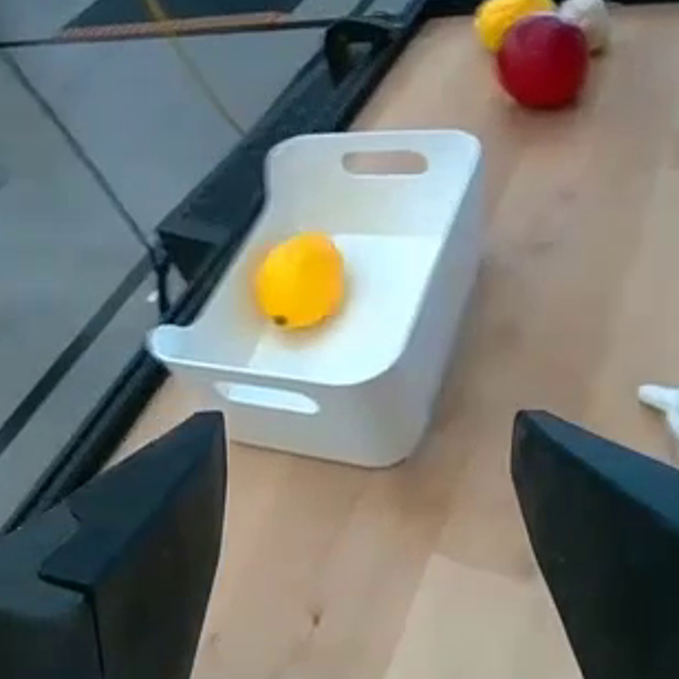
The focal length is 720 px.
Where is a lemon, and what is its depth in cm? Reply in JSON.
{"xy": [303, 267], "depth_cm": 43.2}
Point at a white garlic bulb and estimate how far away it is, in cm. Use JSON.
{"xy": [580, 7], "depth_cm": 57.4}
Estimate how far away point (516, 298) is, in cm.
42.8
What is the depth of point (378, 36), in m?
0.668
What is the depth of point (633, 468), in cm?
8.3
